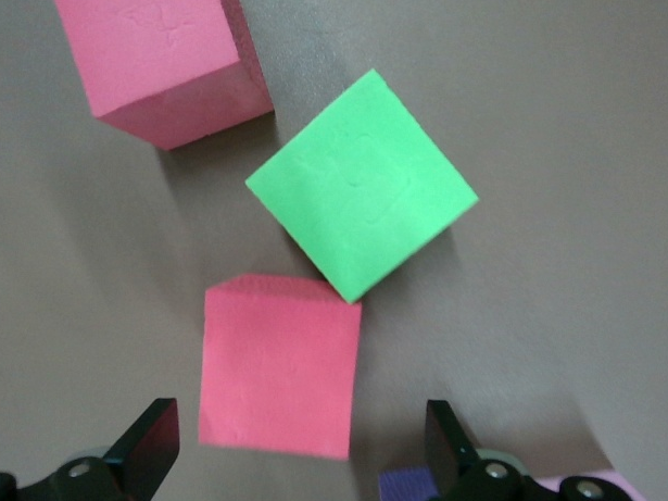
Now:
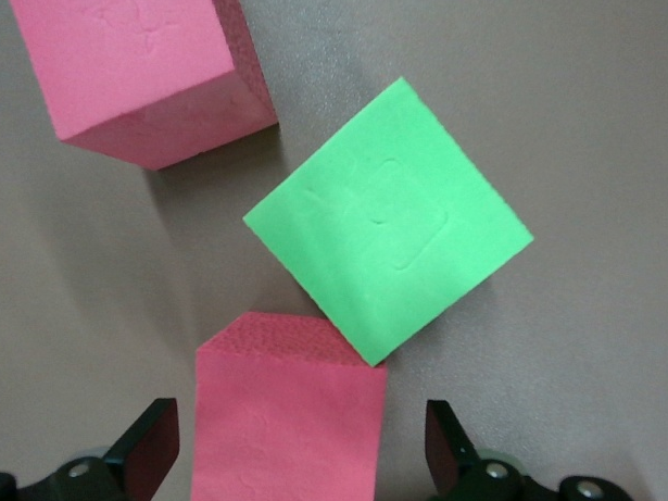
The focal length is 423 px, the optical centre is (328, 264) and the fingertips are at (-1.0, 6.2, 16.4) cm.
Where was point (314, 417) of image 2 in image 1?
[302, 346]
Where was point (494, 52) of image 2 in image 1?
[457, 51]
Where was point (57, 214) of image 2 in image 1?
[79, 190]
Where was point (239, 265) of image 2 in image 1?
[239, 233]
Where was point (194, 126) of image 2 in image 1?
[204, 110]
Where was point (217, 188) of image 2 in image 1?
[221, 166]
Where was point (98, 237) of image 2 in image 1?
[115, 210]
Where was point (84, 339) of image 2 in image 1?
[96, 304]
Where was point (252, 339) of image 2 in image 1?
[251, 287]
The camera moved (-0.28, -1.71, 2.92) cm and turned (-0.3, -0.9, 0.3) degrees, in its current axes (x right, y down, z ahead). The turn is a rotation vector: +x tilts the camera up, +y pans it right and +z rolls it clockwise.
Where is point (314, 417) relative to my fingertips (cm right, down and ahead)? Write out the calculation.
Match in image 1: (302, 346)
Lens distortion: small
Without the rotation = (302, 346) rotated by (0.3, 0.9, -0.3) degrees = (309, 344)
Parallax in y = 344 - 417 = -73 px
Pixels from centre = 344 - 264 = 80 px
Depth = (focal length * move down - pixels from centre * move ahead) / parallax = (423 * (-1.71) - 80 * 2.92) / (-73) = (-723.33 - 233.6) / (-73) = -956.93 / (-73) = 13.1 cm
Right of the camera = (x - centre x) * depth / focal length = (314 - 328) * 13.1 / 423 = -0.4 cm
Down from the camera = (y - centre y) * depth / focal length = (417 - 264) * 13.1 / 423 = 4.7 cm
From the fingertips = (right, down, depth) - fingertips = (-0.4, 4.7, 13.1) - (-1.0, 6.2, 16.4) = (0.6, -1.5, -3.3) cm
Between the fingers? maybe
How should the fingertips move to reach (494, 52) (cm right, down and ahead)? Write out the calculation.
Match in image 1: (457, 51)
Lens distortion: small
Without the rotation = (457, 51) rotated by (0.3, 0.9, -0.3) degrees = (464, 46)
Parallax in x = 464 - 494 = -30 px
Pixels from centre = 464 - 328 = 136 px
Depth = (focal length * move right - pixels from centre * move ahead) / parallax = (423 * (-0.28) - 136 * 2.92) / (-30) = (-118.44 - 397.12) / (-30) = -515.56 / (-30) = 17.2 cm
Right of the camera ~ 6.9 cm
Down from the camera ~ -8.7 cm
From the fingertips = (right, down, depth) - fingertips = (6.9, -8.7, 17.2) - (-1.0, 6.2, 16.4) = (7.9, -14.9, 0.8) cm
Between the fingers? no
